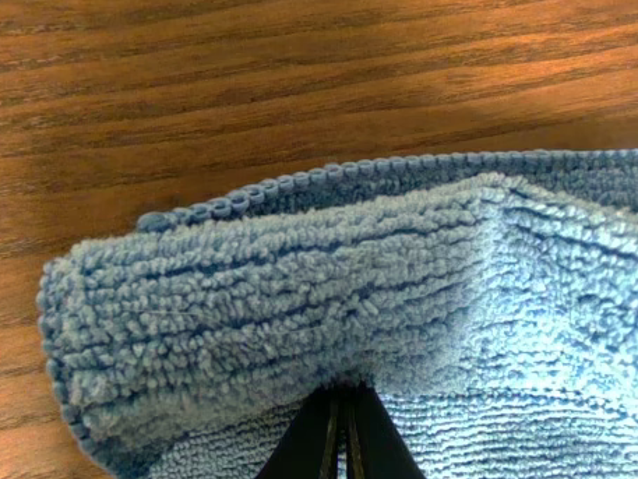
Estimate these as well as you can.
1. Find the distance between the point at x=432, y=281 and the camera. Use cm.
Roughly 7.9cm from the viewpoint.
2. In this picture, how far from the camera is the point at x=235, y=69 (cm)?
8.7cm, roughly.
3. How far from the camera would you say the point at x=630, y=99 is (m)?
I'd estimate 0.100m.
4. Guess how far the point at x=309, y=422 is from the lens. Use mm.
Around 74mm.
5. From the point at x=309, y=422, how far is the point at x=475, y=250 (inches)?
I'd say 1.6in.
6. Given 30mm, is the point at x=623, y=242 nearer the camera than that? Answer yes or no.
No
